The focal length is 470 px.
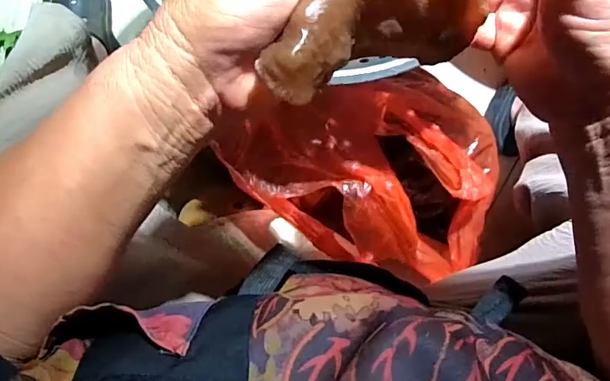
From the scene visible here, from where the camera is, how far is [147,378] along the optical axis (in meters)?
0.186

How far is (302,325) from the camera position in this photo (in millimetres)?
210

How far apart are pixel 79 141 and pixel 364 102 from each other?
35.2 cm

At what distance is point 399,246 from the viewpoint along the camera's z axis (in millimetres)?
518

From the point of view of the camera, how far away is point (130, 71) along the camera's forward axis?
178mm

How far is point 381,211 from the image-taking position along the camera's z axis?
504 mm

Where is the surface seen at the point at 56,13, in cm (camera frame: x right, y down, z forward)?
(-28.2, -18.1, 44.2)

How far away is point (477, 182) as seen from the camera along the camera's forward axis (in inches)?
18.94

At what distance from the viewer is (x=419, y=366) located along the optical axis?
0.621ft

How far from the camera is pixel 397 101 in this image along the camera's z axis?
18.14 inches

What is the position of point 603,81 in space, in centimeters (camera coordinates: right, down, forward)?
(12.4, -4.1, 16.3)

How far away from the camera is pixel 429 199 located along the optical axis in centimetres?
59.1

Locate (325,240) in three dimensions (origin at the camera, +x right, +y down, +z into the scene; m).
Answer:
(0.019, 0.048, 0.442)
